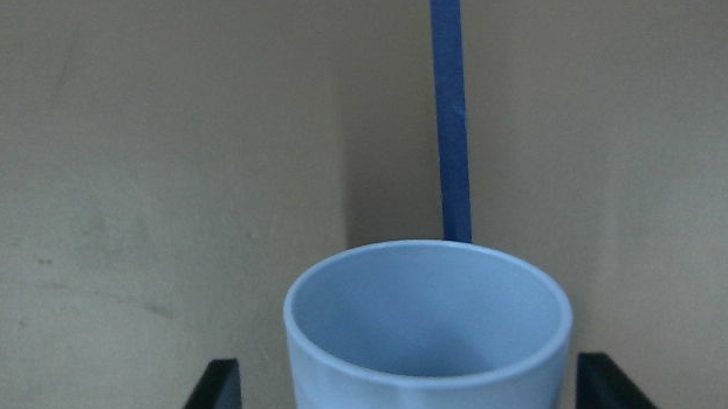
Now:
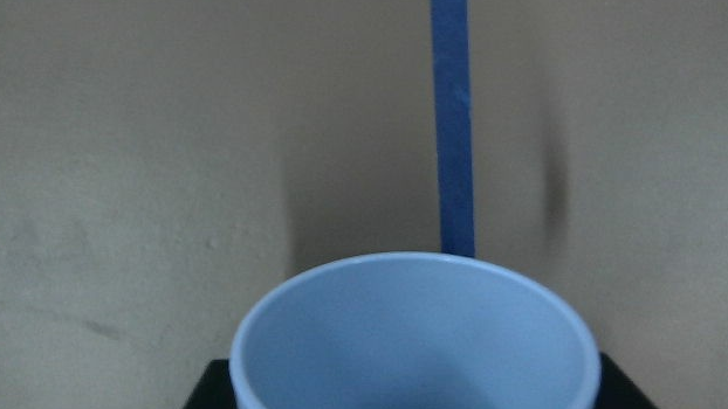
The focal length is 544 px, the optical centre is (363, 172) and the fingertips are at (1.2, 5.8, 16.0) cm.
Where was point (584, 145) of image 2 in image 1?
[559, 149]
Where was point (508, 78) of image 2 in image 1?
[496, 95]
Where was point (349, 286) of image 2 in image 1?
[368, 268]
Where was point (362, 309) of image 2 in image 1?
[381, 286]
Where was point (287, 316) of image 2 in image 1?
[320, 291]
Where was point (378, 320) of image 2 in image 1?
[395, 296]
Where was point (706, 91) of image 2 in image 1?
[659, 103]
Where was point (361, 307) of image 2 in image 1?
[380, 285]
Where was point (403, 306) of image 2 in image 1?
[414, 284]
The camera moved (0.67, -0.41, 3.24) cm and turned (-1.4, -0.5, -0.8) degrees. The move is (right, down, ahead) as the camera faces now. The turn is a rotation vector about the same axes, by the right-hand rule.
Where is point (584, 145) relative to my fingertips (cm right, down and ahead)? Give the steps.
Same point in image 1: (559, 149)
Lens distortion: small
Without the rotation = (559, 149) rotated by (1.4, 0.5, 0.8) degrees = (565, 138)
Disparity in x = 565 - 584 = -19 px
Pixels from centre = 565 - 363 = 202 px
Depth = (focal length * move right - pixels from centre * move ahead) / disparity = (544 * 0.67 - 202 * 3.24) / (-19) = (364.48 - 654.48) / (-19) = -290 / (-19) = 15.3 cm
Right of the camera = (x - centre x) * depth / focal length = (584 - 363) * 15.3 / 544 = 6.2 cm
Down from the camera = (y - centre y) * depth / focal length = (145 - 172) * 15.3 / 544 = -0.8 cm
Offset = (right, down, depth) - fingertips = (6.2, -0.8, 15.3) - (1.2, 5.8, 16.0) = (5.0, -6.6, -0.7) cm
Between the fingers? no
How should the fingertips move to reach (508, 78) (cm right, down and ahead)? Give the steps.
Same point in image 1: (496, 95)
Lens distortion: small
Without the rotation = (496, 95) rotated by (1.4, 0.5, 0.8) degrees = (503, 83)
Disparity in x = 503 - 508 = -5 px, too small to triangulate
Depth by eye ~ 15.2 cm
Right of the camera = (x - centre x) * depth / focal length = (508 - 363) * 15.2 / 544 = 4.1 cm
Down from the camera = (y - centre y) * depth / focal length = (78 - 172) * 15.2 / 544 = -2.6 cm
Offset = (right, down, depth) - fingertips = (4.1, -2.6, 15.2) - (1.2, 5.8, 16.0) = (2.9, -8.4, -0.8) cm
Between the fingers? no
